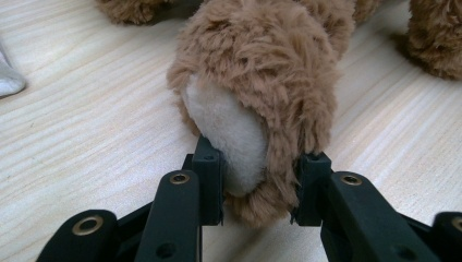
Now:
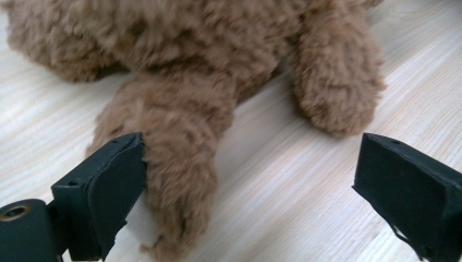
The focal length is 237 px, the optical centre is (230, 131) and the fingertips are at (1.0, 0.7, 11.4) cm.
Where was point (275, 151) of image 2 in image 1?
[382, 98]
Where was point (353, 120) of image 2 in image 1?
out of view
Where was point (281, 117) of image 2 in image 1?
[385, 61]
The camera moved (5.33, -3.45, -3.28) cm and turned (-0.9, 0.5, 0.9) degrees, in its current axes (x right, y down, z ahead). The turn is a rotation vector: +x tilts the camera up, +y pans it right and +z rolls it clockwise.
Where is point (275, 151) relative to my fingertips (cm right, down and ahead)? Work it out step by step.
Match in image 1: (382, 98)
Lens distortion: small
Corrected for the turn = (382, 98) rotated by (0.9, -0.5, -0.9) degrees = (379, 92)
Disparity in x = 379 - 275 = 104 px
Pixels from centre = 379 - 230 = 149 px
Depth = (focal length * move right - pixels from centre * move ahead) / disparity = (237 * 5.33 - 149 * (-3.28)) / 104 = (1263.21 - (-488.72)) / 104 = 1751.93 / 104 = 16.8 cm
Right of the camera = (x - centre x) * depth / focal length = (275 - 230) * 16.8 / 237 = 3.2 cm
Down from the camera = (y - centre y) * depth / focal length = (151 - 131) * 16.8 / 237 = 1.4 cm
Offset = (right, down, depth) - fingertips = (3.2, 1.4, 16.8) - (1.0, 0.7, 11.4) = (2.2, 0.7, 5.4) cm
Is that point where the fingertips would close? no
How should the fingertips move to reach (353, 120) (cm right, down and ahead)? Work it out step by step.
Match in image 1: out of view, so can't triangulate
Depth by eye ~ 14.9 cm
Right of the camera = (x - centre x) * depth / focal length = (353 - 230) * 14.9 / 237 = 7.7 cm
Down from the camera = (y - centre y) * depth / focal length = (120 - 131) * 14.9 / 237 = -0.7 cm
Offset = (right, down, depth) - fingertips = (7.7, -0.7, 14.9) - (1.0, 0.7, 11.4) = (6.7, -1.4, 3.5) cm
Is that point where the fingertips would close? no
